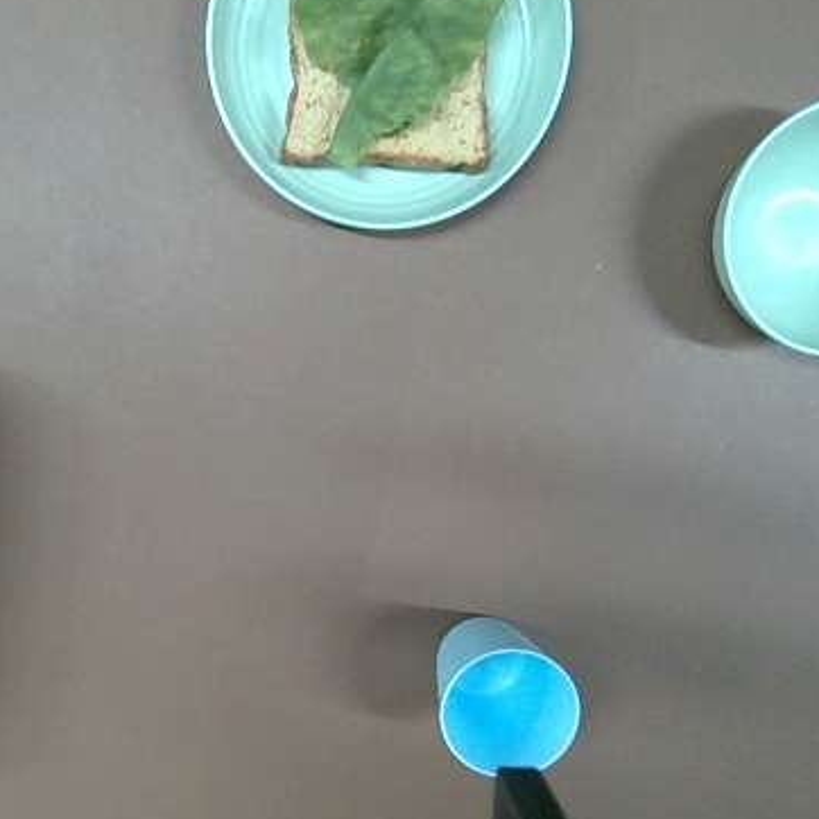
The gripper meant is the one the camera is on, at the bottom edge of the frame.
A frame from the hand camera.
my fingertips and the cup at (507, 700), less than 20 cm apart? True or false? false
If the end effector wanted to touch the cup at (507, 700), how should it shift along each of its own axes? right: 14.4 cm, down: 10.6 cm, forward: 37.2 cm
